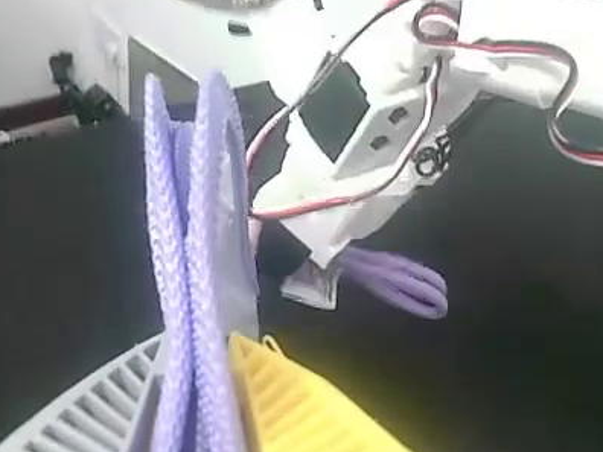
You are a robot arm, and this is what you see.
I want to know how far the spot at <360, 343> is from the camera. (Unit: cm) 40.3 cm
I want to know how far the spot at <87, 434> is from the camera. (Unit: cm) 9.7 cm
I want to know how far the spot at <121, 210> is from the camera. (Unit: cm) 48.9 cm
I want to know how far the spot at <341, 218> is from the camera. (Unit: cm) 31.0 cm
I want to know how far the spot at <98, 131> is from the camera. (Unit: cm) 58.2 cm
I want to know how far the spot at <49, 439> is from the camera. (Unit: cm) 9.4 cm
